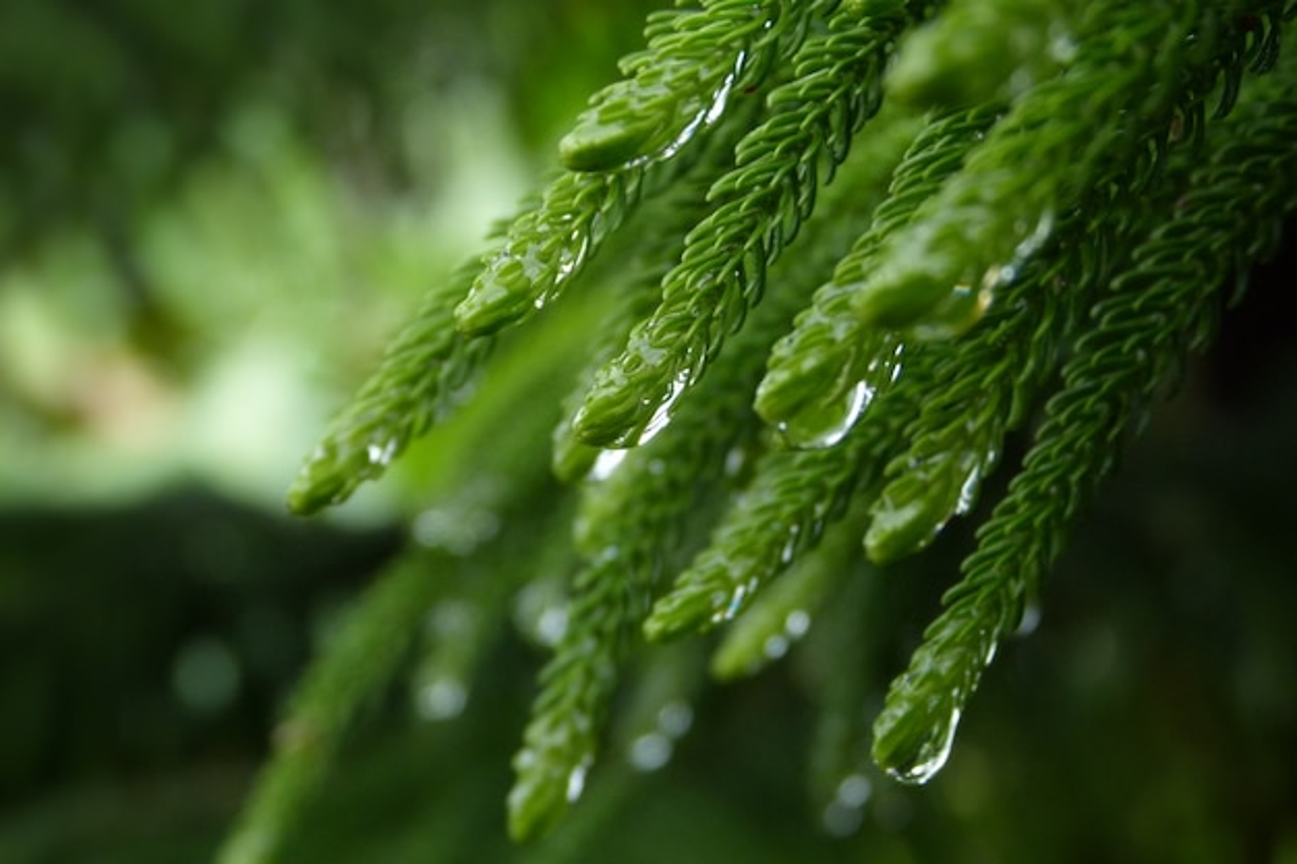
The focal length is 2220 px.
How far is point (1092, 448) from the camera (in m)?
0.162
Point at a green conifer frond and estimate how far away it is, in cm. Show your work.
Location: (630, 568)
Endpoints: (510, 829), (771, 303)
Apparent span = √((771 - 510)² + (829 - 303)²) = 587 px
Real span ≈ 4.9 cm
Distance = focal length · real span / apparent span = 2220 · 4.9 / 587 = 18.5 cm
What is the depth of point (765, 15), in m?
0.153
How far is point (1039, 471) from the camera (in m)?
0.163
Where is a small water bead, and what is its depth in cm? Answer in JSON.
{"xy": [825, 419], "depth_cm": 14.1}
